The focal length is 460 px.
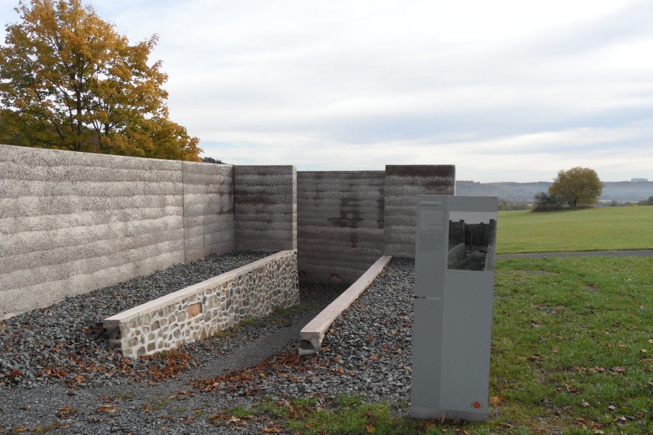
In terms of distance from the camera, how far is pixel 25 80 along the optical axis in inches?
700

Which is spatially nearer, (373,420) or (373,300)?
(373,420)

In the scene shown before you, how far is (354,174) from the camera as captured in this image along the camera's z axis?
1426 cm

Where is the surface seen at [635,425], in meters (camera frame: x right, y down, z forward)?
(3.11, 2.10, 4.62)

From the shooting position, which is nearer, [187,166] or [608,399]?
[608,399]

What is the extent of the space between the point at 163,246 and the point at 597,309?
9354mm

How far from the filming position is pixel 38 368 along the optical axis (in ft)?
20.0

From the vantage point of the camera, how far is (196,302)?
28.5 ft

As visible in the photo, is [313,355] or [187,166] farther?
[187,166]

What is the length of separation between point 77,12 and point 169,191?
38.7 ft

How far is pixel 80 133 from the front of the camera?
18188 mm

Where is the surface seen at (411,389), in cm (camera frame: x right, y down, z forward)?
(92, 188, 501)

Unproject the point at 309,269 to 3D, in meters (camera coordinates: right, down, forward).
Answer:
(-0.58, 1.72, 15.27)

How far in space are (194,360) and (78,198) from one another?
3761mm

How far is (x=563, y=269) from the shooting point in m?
13.0

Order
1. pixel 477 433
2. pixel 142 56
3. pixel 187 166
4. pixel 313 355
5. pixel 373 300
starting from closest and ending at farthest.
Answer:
pixel 477 433, pixel 313 355, pixel 373 300, pixel 187 166, pixel 142 56

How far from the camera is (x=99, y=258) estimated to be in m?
9.09

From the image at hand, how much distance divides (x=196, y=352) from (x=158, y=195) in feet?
13.8

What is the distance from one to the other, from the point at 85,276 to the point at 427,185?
8866 mm

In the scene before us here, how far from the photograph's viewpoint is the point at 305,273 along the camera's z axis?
15.3 m

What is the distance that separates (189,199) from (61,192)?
3810 millimetres

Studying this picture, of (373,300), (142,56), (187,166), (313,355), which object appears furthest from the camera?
(142,56)

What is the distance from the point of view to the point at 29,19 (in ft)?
58.1
